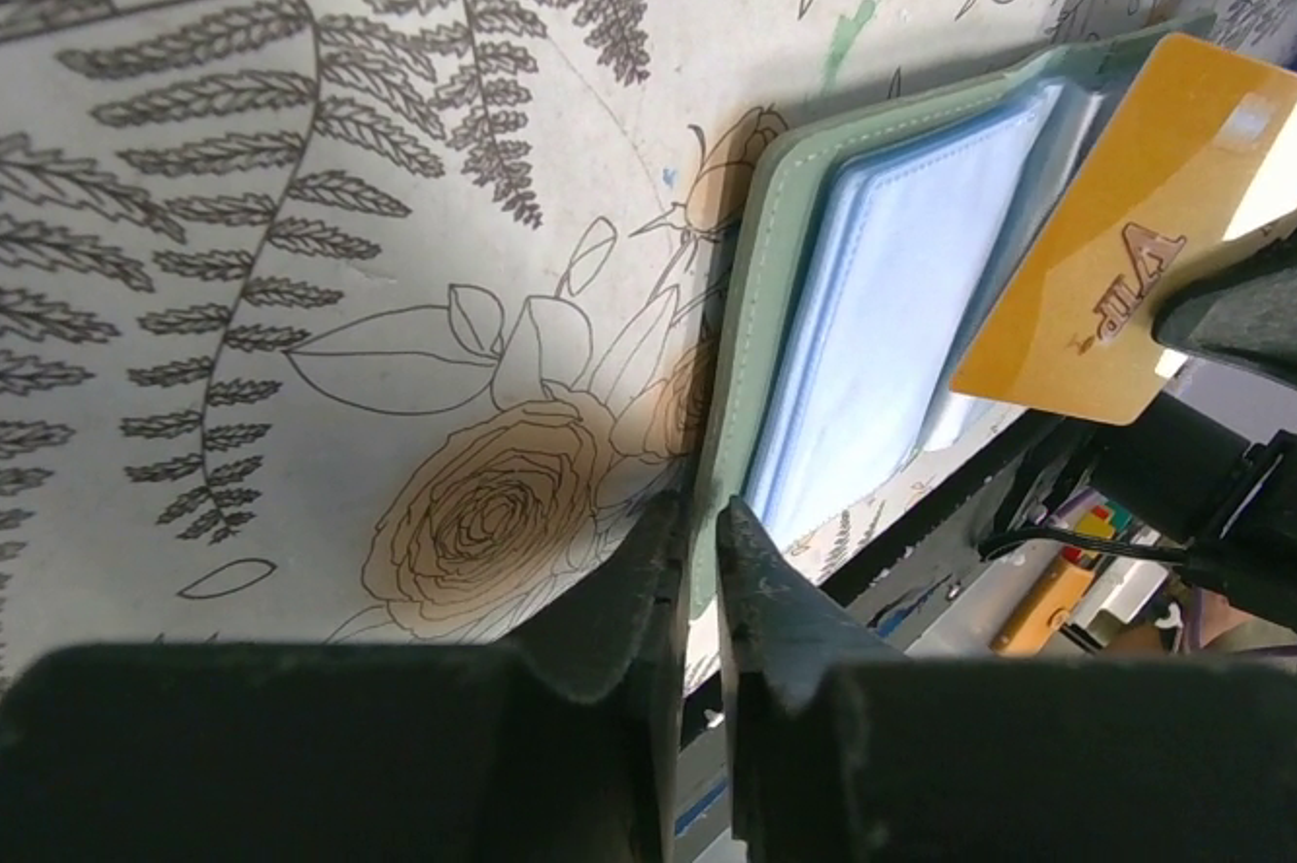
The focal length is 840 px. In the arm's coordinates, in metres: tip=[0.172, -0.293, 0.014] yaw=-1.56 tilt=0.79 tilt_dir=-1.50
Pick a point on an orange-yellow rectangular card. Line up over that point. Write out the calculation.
Orange-yellow rectangular card: at (1231, 142)
Spot straight below the gripper: (678, 493)
Error right in the picture ≈ 0.114 m
Error up in the picture ≈ 0.039 m
Picture right, in the arm's axes = (cos(yaw), sin(yaw)) = (cos(-1.56), sin(-1.56)) = (0.011, -1.000)
Picture up, in the arm's axes = (-sin(yaw), cos(yaw)) = (1.000, 0.011)
Move = error right × picture right + error up × picture up = 0.114 × (0.011, -1.000) + 0.039 × (1.000, 0.011) = (0.040, -0.114) m
Target = tip + move = (0.172, -0.293) + (0.040, -0.114) = (0.212, -0.407) m
Length of the move = √(0.040² + (-0.114)²) = 0.121 m
Lined up to begin with (within 0.02 m)? 0.121 ≥ 0.02, so no
